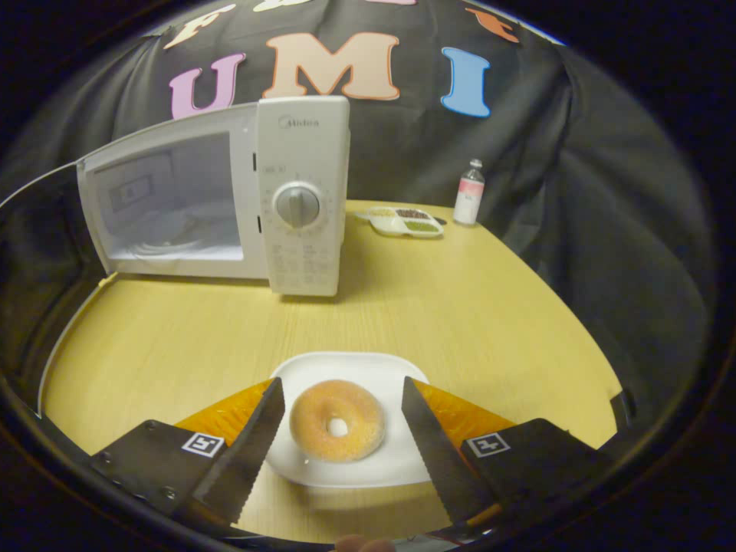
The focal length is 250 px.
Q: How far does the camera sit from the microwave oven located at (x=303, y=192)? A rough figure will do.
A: around 8 inches
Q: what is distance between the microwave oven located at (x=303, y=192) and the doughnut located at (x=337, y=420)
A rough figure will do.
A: around 9 inches
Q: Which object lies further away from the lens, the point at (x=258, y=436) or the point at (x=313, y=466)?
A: the point at (x=313, y=466)
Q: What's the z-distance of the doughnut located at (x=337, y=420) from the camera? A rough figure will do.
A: around 6 inches
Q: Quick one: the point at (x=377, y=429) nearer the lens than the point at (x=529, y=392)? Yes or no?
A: yes
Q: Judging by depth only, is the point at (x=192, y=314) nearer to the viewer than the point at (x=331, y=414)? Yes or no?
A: no
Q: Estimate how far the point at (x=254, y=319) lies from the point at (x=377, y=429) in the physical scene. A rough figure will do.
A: around 8 inches
